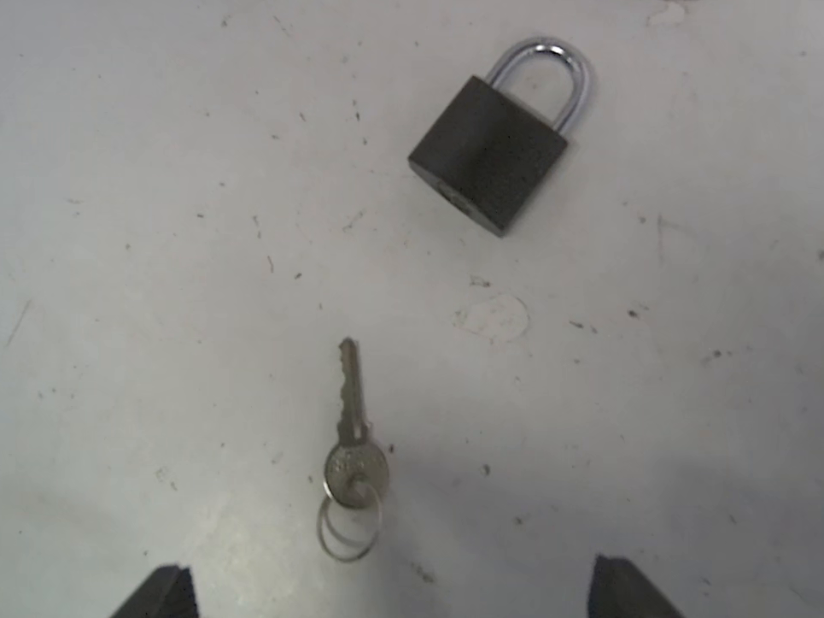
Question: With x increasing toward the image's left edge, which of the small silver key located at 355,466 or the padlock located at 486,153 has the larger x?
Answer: the small silver key

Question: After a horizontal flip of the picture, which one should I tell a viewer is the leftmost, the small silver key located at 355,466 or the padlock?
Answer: the padlock

